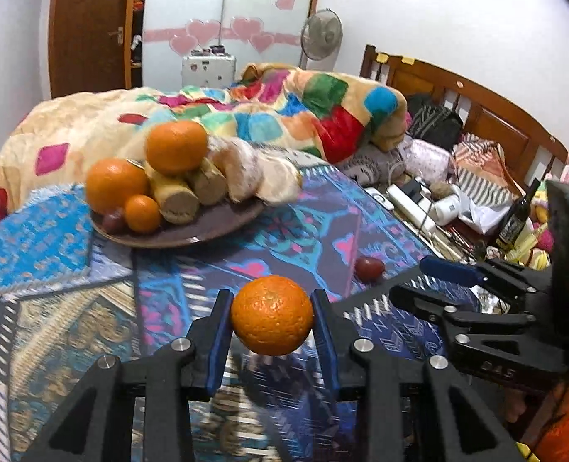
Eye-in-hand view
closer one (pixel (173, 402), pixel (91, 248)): Pixel (173, 402)
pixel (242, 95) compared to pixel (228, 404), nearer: Pixel (228, 404)
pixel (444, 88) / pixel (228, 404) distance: 151.3 cm
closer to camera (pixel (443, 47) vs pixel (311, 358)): Pixel (311, 358)
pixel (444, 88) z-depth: 99.9 cm
